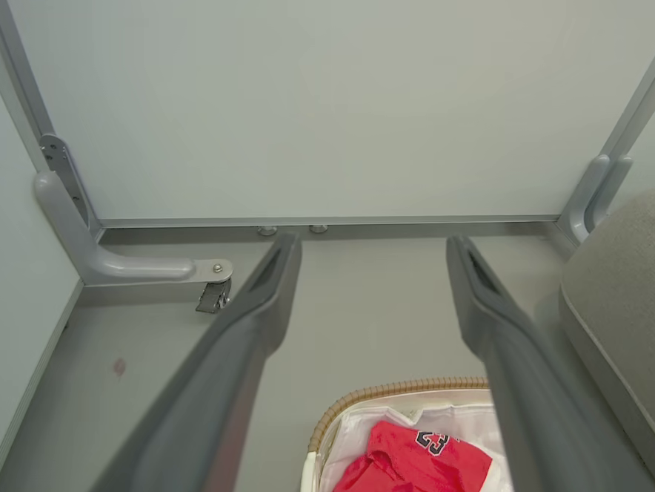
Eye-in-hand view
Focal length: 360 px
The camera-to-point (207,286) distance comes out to 23.8 in.
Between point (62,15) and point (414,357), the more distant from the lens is point (414,357).
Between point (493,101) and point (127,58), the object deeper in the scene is point (493,101).
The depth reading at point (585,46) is 20.7 in.
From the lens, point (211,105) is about 21.2 in away.
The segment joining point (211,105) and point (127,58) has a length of 4.6 in.
